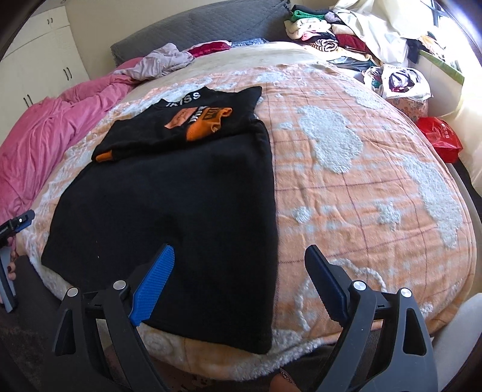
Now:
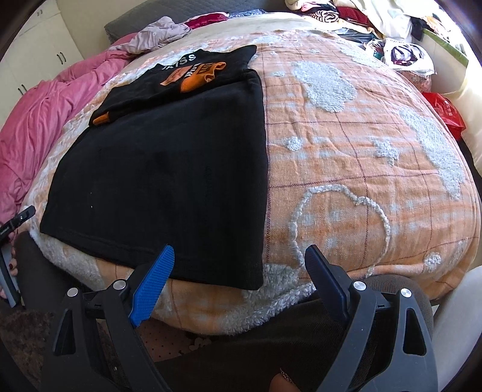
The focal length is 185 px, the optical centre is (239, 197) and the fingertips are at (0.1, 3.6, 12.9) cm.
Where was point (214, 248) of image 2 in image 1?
[226, 315]
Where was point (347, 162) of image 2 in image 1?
[352, 233]
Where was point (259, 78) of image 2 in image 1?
[267, 132]
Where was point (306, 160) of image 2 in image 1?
[314, 234]
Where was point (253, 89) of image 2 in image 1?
[262, 149]
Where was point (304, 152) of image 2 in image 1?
[312, 225]
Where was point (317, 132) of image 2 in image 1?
[324, 200]
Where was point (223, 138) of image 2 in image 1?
[232, 206]
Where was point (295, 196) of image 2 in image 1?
[302, 271]
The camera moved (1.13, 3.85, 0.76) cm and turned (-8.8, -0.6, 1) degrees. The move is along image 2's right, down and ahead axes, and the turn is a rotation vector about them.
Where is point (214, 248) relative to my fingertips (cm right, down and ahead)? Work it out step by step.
Same point in image 1: (226, 315)
Lens distortion: too large to triangulate
Depth ≈ 13.6 cm
Right of the camera = (x - centre x) · depth / focal length = (214 - 239) · 13.6 / 185 = -1.8 cm
Down from the camera = (y - centre y) · depth / focal length = (248 - 197) · 13.6 / 185 = 3.7 cm
Offset = (right, down, depth) - fingertips = (-1.8, 3.7, 13.6) - (0.1, 3.6, 12.9) = (-1.9, 0.1, 0.7) cm
Between the fingers? maybe
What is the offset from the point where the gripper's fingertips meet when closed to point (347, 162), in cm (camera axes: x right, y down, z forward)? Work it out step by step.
Same point in image 1: (352, 233)
Lens distortion: too large to triangulate
Depth ≈ 13.7 cm
Right of the camera ≈ 9.2 cm
Down from the camera ≈ -3.0 cm
Offset = (right, down, depth) - fingertips = (9.2, -3.0, 13.7) - (0.1, 3.6, 12.9) = (9.1, -6.6, 0.8) cm
Between the fingers? no
